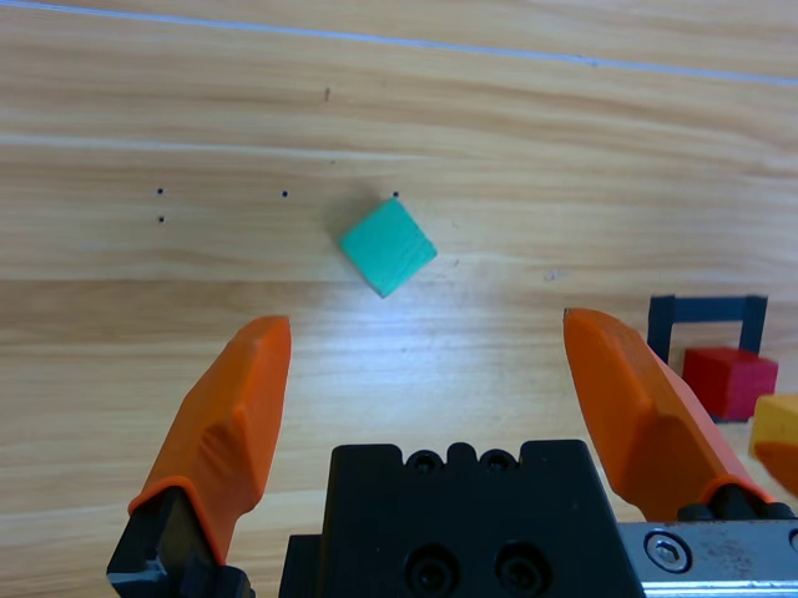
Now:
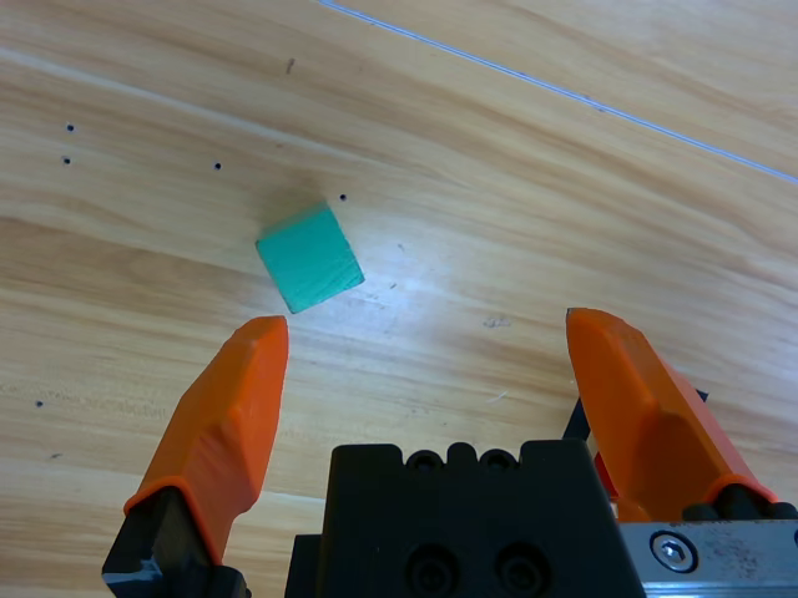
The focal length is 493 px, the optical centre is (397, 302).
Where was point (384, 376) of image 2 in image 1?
[468, 348]
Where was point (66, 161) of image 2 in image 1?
[161, 220]
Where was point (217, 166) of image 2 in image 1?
[284, 194]
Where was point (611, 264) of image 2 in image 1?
[641, 197]
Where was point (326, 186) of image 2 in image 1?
[379, 188]
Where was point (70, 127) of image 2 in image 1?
[160, 191]
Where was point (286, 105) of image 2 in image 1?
[330, 127]
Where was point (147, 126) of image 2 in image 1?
[221, 174]
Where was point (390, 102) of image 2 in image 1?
[416, 104]
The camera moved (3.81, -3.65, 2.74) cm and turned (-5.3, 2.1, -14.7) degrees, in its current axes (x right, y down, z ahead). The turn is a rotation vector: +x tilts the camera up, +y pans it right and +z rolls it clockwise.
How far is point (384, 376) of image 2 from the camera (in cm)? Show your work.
Match in image 1: (468, 348)
Lens distortion: small
With the camera's turn undone = (468, 348) rotated by (5.3, -2.1, 14.7) degrees = (441, 317)
Parallax in y = 317 − 376 = -59 px
Pixels from centre = 317 − 302 = 15 px
Depth = (focal length × move down − pixels from centre × move ahead) / parallax = (493 × (-3.65) − 15 × 2.74) / (-59) = (-1799.45 − 41.1) / (-59) = -1840.55 / (-59) = 31.2 cm
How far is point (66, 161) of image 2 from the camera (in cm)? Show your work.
Match in image 1: (161, 220)
Lens distortion: small
With the camera's turn undone = (161, 220) rotated by (5.3, -2.1, 14.7) degrees = (168, 108)
Parallax in x = 168 − 66 = 102 px
Pixels from centre = 168 − 397 = -229 px
Depth = (focal length × move right − pixels from centre × move ahead) / parallax = (493 × 3.81 − (-229) × 2.74) / 102 = (1878.33 − (-627.46)) / 102 = 2505.79 / 102 = 24.6 cm
